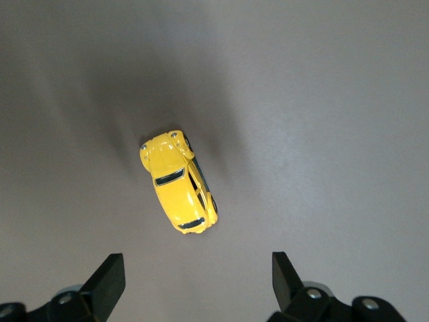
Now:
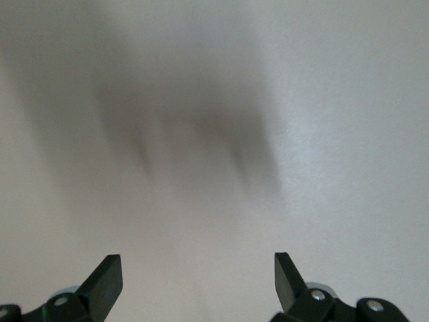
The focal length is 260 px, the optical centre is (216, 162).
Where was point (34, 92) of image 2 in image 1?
[129, 241]
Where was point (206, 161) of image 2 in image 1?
hidden
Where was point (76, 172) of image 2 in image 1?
[173, 309]
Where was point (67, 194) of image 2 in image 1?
out of view
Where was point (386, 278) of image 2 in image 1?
out of view
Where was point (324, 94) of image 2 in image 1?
[413, 240]
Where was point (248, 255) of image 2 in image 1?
out of view
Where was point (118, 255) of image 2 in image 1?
on the gripper
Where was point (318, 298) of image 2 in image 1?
on the gripper
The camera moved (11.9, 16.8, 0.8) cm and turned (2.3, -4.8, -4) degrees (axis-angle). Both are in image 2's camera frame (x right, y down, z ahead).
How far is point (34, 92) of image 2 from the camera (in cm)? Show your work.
Same point in image 1: (129, 241)
Lens distortion: small
Corrected for the turn = (129, 241) rotated by (-2.3, 4.8, 4) degrees = (146, 245)
Parallax in y = 245 − 92 = 153 px
Pixels from centre = 245 − 162 = 83 px
Depth = (focal length × move down − pixels from centre × move ahead) / parallax = (260 × 16.8 − 83 × 0.8) / 153 = (4368 − 66.4) / 153 = 4301.6 / 153 = 28.1 cm
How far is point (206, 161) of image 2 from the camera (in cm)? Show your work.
Same point in image 1: hidden, so can't triangulate
Depth by eye ≈ 26.4 cm
